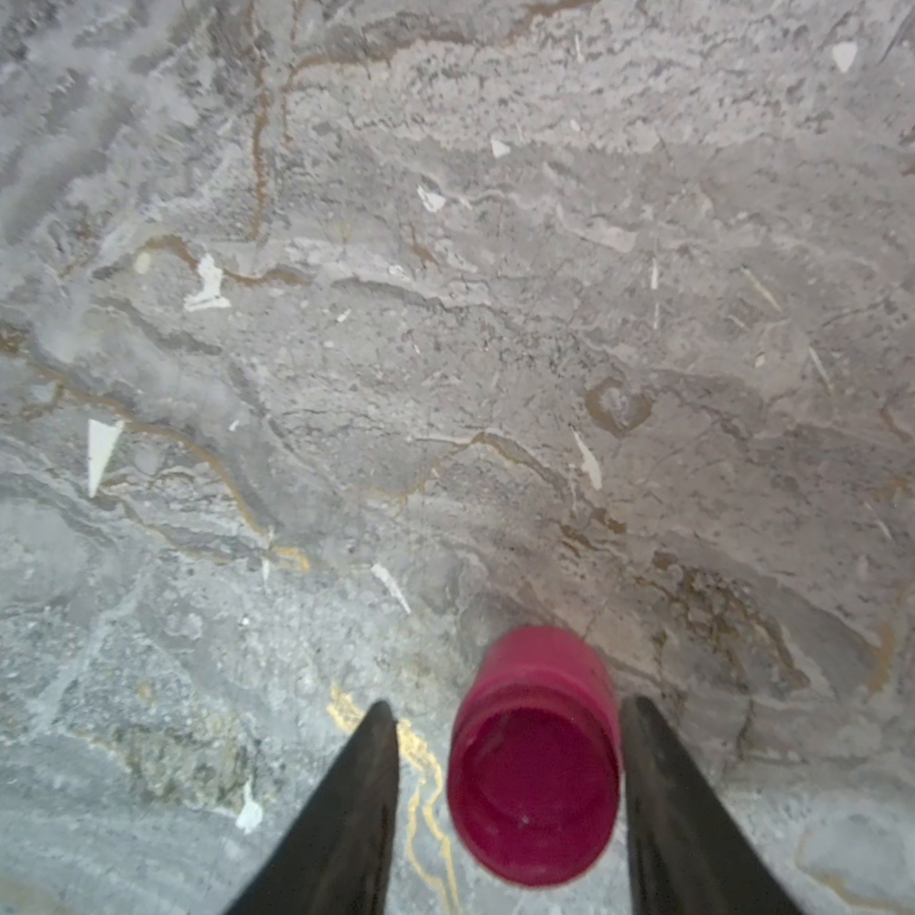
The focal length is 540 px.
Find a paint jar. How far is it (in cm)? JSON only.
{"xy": [555, 825], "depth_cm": 8.5}
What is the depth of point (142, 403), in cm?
13.7
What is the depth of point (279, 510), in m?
0.132
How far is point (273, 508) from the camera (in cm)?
13.2
